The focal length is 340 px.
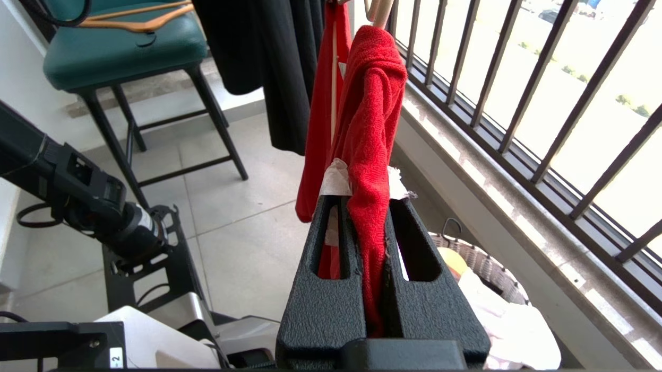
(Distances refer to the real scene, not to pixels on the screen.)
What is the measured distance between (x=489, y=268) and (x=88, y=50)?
119.2 cm

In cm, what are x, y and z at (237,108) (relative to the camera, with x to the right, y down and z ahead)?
(-46.4, -38.4, 170.3)

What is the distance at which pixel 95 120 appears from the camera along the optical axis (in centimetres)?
107.2

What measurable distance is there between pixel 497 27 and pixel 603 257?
2.146 ft

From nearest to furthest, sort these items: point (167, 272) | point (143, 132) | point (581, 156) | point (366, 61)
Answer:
point (366, 61)
point (167, 272)
point (581, 156)
point (143, 132)

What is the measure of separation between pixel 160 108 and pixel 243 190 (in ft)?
1.877

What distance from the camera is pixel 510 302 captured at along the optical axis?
2.402 feet

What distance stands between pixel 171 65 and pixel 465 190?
958 millimetres

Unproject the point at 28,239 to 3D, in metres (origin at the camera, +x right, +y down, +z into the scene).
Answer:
(-1.163, 0.208, 1.306)

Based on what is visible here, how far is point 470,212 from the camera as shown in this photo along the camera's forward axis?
1075 millimetres

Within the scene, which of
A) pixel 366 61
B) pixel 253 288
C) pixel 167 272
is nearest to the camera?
pixel 366 61

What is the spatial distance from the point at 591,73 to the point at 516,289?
492mm

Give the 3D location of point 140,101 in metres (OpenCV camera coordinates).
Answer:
(-0.833, -0.371, 1.496)

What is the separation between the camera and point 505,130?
1.019 metres

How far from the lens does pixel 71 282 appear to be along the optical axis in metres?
1.171

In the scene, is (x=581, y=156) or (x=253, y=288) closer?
(x=581, y=156)

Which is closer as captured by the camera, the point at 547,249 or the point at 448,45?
the point at 547,249

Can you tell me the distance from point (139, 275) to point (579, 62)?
1.007m

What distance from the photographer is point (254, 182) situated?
4.749 ft

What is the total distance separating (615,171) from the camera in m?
0.706

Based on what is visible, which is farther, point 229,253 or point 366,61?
point 229,253

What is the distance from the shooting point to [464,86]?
3.777ft

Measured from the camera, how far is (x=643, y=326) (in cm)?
71.0
